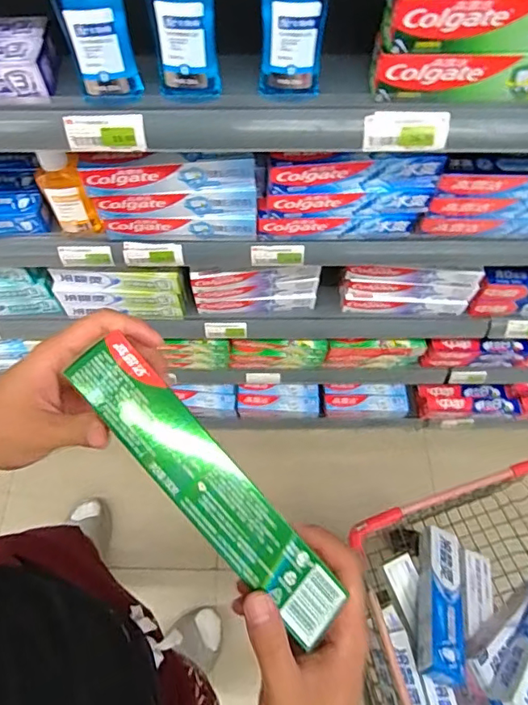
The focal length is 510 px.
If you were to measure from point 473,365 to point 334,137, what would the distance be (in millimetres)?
790

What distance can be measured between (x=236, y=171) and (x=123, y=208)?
0.172 m

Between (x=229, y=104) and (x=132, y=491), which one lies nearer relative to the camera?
(x=229, y=104)

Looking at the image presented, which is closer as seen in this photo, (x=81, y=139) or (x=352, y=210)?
(x=81, y=139)

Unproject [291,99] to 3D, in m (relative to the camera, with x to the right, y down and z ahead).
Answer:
(0.030, -0.281, 0.526)

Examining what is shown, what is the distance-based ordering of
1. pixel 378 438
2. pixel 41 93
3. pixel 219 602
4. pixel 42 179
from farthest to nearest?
pixel 378 438 → pixel 219 602 → pixel 42 179 → pixel 41 93

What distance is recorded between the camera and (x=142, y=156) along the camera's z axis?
611 millimetres

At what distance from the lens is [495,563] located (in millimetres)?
990

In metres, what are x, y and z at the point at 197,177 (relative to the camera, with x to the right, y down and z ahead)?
(-0.088, -0.234, 0.641)

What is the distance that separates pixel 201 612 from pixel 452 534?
0.677 meters

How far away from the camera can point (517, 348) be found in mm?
1118

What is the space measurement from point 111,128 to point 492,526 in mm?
948

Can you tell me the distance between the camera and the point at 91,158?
629mm

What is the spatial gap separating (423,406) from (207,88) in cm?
102.9

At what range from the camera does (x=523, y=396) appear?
130.2 cm

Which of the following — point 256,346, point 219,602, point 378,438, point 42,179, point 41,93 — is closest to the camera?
point 41,93

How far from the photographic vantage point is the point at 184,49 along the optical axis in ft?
1.555

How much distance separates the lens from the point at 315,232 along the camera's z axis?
737 millimetres

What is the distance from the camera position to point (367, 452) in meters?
1.527

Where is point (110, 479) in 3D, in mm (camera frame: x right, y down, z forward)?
(-428, 338, 1447)

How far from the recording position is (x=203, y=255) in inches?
30.25

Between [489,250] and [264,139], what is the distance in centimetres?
41.5
